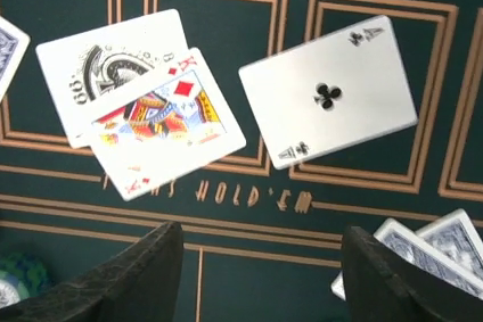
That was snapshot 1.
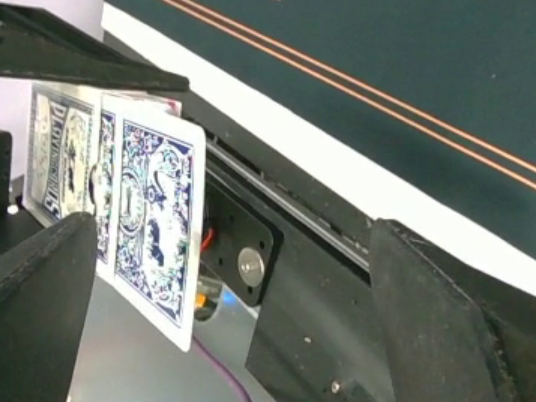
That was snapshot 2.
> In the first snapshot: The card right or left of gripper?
right
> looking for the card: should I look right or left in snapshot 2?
left
